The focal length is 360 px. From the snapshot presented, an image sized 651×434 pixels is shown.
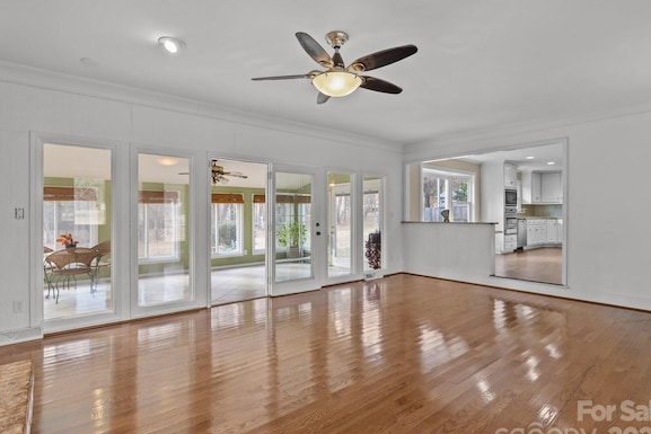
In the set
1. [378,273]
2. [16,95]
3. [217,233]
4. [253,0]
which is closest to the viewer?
[253,0]

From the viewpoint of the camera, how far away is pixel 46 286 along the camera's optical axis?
4.01 m

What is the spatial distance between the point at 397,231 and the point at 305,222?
7.87 feet

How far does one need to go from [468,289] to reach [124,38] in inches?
225

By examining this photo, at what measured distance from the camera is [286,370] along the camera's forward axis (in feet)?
9.44

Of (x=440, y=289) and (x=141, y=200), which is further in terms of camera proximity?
(x=440, y=289)

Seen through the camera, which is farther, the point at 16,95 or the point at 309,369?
the point at 16,95

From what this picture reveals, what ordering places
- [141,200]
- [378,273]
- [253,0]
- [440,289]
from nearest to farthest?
1. [253,0]
2. [141,200]
3. [440,289]
4. [378,273]

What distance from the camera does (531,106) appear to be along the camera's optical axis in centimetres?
492

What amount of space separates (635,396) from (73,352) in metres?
4.51

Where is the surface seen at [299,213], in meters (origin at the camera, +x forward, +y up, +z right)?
(6.03, 0.05, -0.42)

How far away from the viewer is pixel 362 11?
8.74 feet

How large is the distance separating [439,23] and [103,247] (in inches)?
166

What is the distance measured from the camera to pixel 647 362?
2.94 m

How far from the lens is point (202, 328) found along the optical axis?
403 centimetres

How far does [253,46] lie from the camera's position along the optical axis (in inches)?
128

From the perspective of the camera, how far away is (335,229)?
6865mm

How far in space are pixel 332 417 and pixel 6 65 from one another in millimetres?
4330

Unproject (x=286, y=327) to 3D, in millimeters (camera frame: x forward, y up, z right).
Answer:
(4011, -1227, -434)

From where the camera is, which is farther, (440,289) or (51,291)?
(440,289)

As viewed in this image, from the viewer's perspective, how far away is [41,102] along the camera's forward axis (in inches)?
152

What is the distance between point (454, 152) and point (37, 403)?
6650 millimetres

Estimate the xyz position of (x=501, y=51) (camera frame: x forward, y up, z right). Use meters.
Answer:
(3.29, 1.49, 1.59)
